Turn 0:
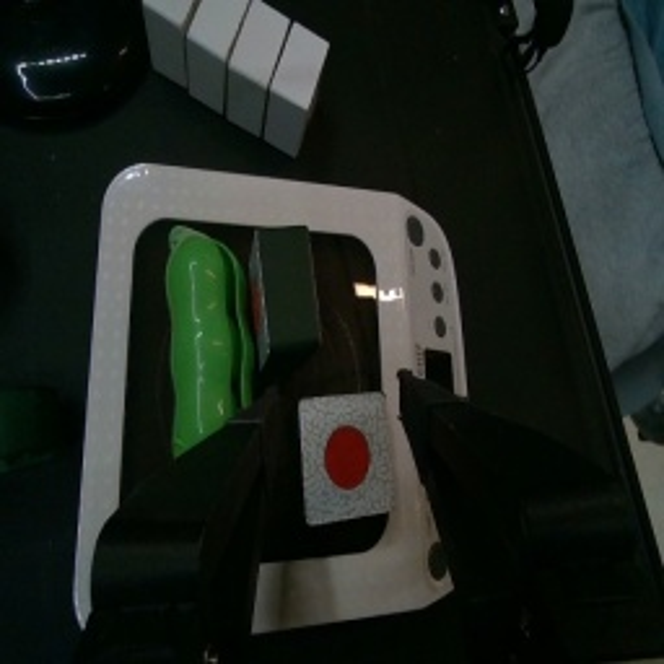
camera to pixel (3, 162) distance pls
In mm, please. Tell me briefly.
Close to 178 mm.
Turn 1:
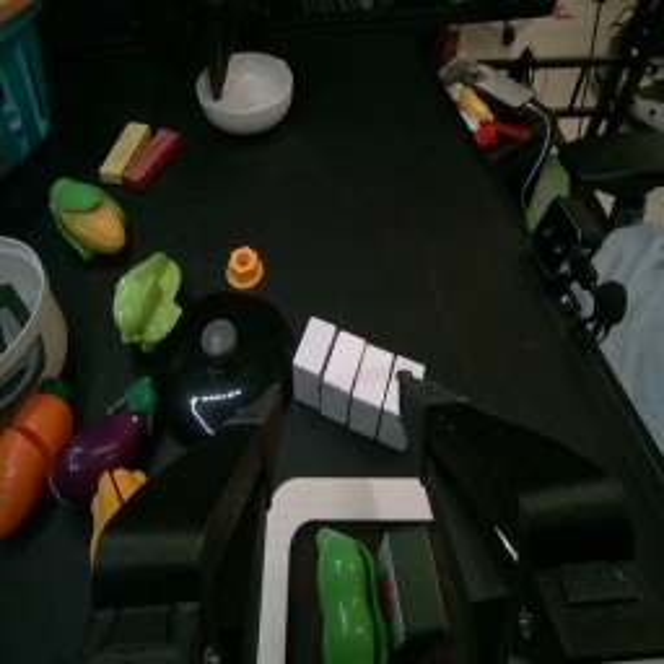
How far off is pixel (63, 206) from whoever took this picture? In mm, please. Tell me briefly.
Approximately 338 mm.
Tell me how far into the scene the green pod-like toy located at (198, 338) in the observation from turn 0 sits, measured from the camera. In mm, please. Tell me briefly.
Roughly 141 mm.
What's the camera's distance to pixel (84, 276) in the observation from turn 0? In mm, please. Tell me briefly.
Roughly 177 mm from the viewpoint.
